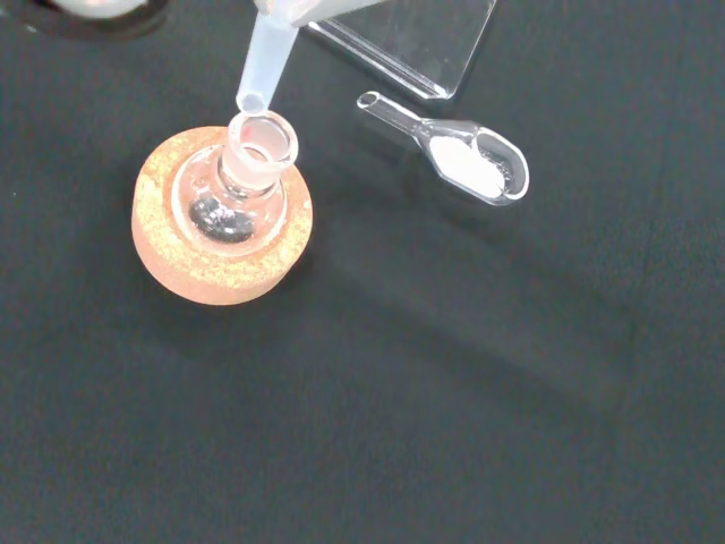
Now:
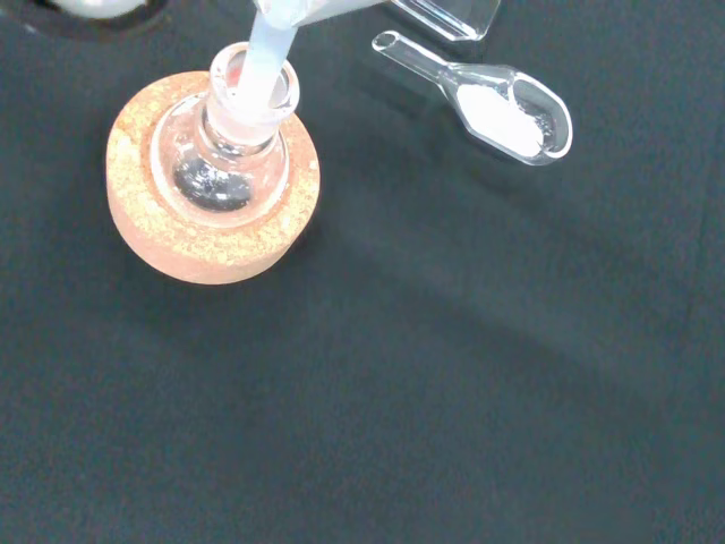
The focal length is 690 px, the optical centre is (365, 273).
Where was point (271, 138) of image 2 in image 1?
[273, 184]
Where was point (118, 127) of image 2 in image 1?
[144, 173]
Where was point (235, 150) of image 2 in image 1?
[242, 192]
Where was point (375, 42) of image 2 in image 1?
[359, 101]
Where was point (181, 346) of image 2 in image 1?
[193, 357]
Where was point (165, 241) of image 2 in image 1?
[183, 268]
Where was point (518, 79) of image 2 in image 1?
[481, 133]
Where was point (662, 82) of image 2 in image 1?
[609, 133]
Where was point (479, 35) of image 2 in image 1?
[449, 94]
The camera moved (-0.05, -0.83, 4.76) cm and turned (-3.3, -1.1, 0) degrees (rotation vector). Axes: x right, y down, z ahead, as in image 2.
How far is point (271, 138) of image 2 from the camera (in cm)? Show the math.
Same point in image 1: (273, 184)
Lens distortion: small
With the camera's turn undone = (273, 184) rotated by (3.3, 1.1, 0) degrees = (286, 144)
Parallax in x = 286 − 271 = 15 px
Pixels from centre = 286 − 365 = -79 px
Depth = (focal length × move right − pixels from centre × move ahead) / parallax = (690 × (-0.05) − (-79) × 4.76) / 15 = (-34.5 − (-376.04)) / 15 = 341.54 / 15 = 22.8 cm
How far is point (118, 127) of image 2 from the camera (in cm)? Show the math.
Same point in image 1: (144, 173)
Lens distortion: small
With the camera's turn undone = (144, 173) rotated by (3.3, 1.1, 0) degrees = (156, 133)
Parallax in x = 156 − 118 = 38 px
Pixels from centre = 156 − 365 = -209 px
Depth = (focal length × move right − pixels from centre × move ahead) / parallax = (690 × (-0.05) − (-209) × 4.76) / 38 = (-34.5 − (-994.84)) / 38 = 960.34 / 38 = 25.3 cm
